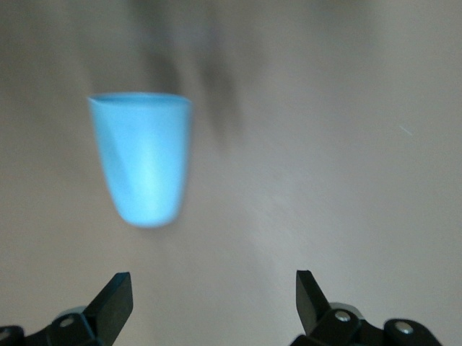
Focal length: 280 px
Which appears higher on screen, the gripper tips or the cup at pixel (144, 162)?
the cup at pixel (144, 162)

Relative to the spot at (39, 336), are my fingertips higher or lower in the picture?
higher

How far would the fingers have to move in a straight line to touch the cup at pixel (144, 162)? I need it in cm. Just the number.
10.1

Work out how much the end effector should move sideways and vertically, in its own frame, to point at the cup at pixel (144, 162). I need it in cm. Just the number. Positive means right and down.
-5.6, -6.3

